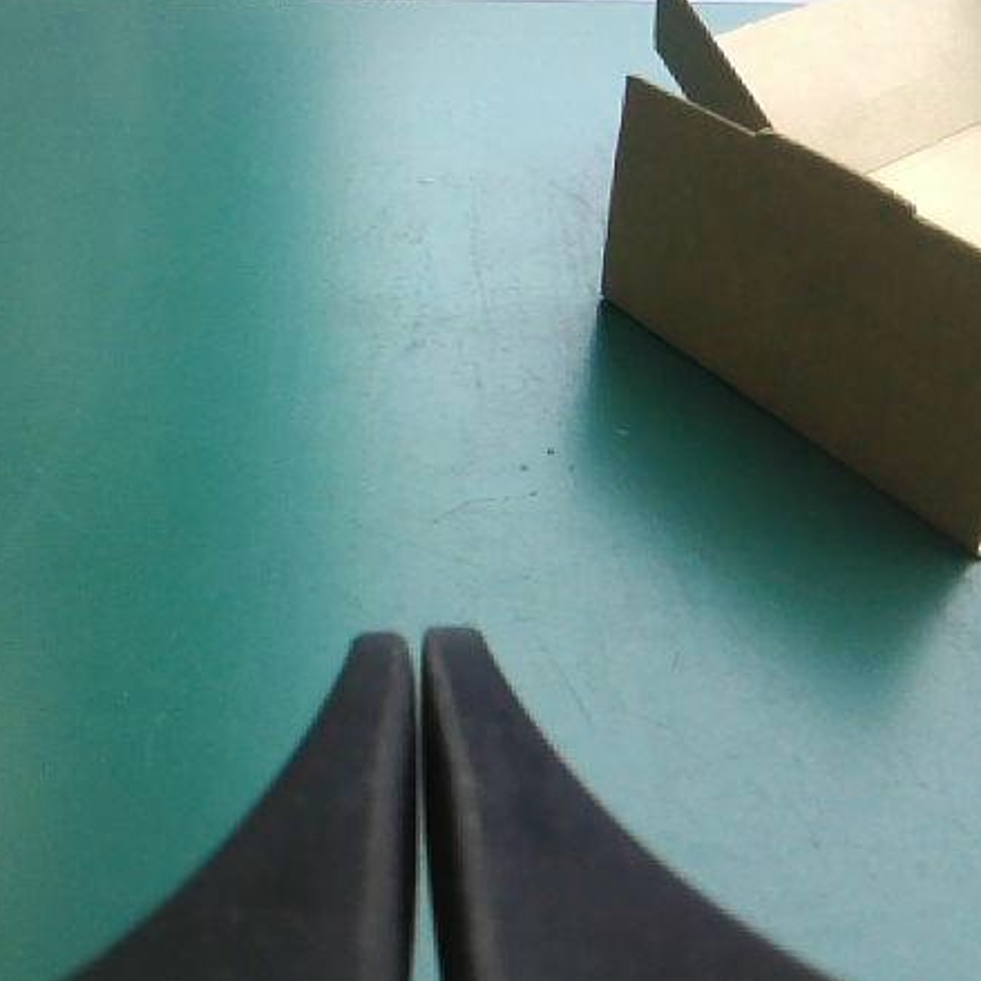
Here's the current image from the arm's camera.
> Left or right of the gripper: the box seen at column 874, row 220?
Right for the box.
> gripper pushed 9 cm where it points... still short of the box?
Yes
